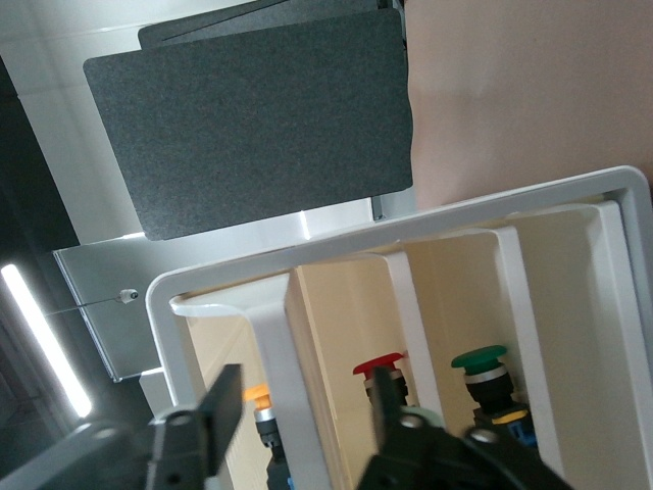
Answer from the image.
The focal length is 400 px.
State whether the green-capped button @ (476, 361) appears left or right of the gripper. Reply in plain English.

It's right for the green-capped button @ (476, 361).

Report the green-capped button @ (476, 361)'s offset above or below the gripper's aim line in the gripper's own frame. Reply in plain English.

It's 0.8 inches down in the gripper's frame.

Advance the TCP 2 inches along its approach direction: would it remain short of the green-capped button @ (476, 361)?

Yes

